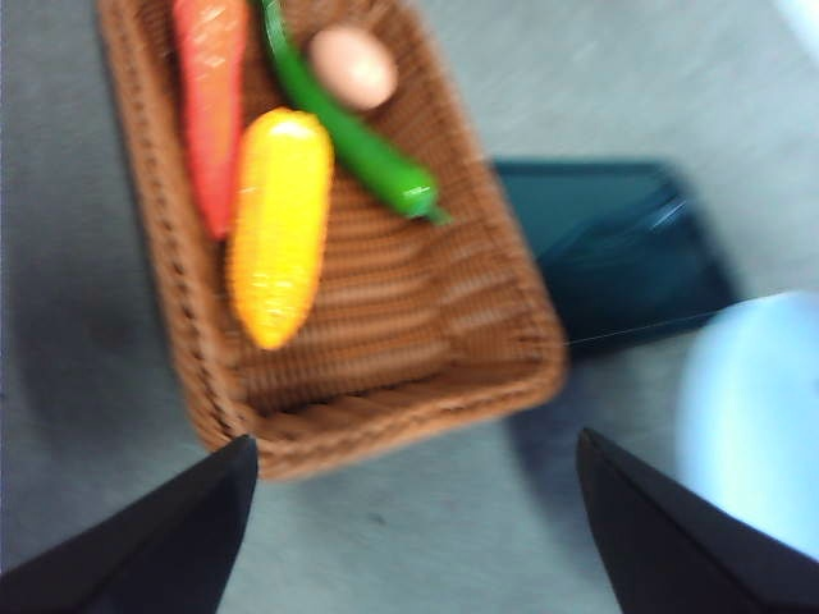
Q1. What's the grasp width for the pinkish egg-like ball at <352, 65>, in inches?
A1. It measures about 2.4in.

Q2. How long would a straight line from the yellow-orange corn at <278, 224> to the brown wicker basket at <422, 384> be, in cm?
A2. 12.0cm

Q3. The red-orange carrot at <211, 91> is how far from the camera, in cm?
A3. Close to 31.3cm.

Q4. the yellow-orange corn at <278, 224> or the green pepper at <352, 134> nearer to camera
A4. Looks like the yellow-orange corn.

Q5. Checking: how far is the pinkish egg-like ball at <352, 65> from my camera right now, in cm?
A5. That's 37.5cm.

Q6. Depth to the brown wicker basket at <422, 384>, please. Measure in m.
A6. Its depth is about 0.333m.

